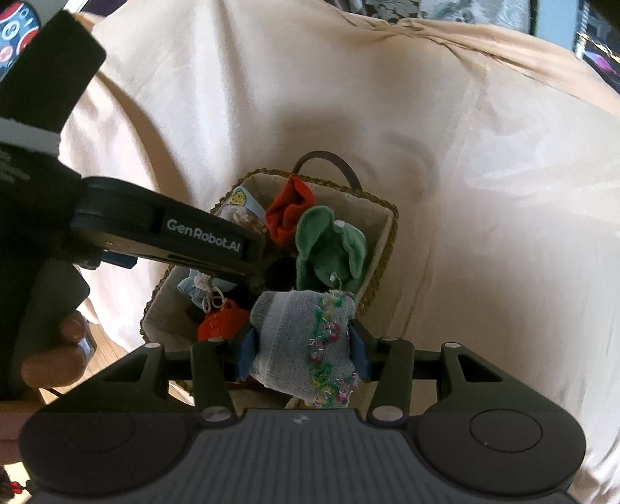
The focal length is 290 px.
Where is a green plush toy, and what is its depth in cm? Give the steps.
Position in the image: (332, 247)
Edge pixels: (297, 247), (366, 250)
Apparent span = √((366 - 297)² + (250 - 247)²) = 69 px
Physical span ≈ 5.5 cm
Distance from the camera = focal length × physical span / apparent span = 290 × 5.5 / 69 = 23.1 cm
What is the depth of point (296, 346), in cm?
12.0
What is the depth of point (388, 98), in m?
0.346
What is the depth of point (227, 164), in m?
0.384
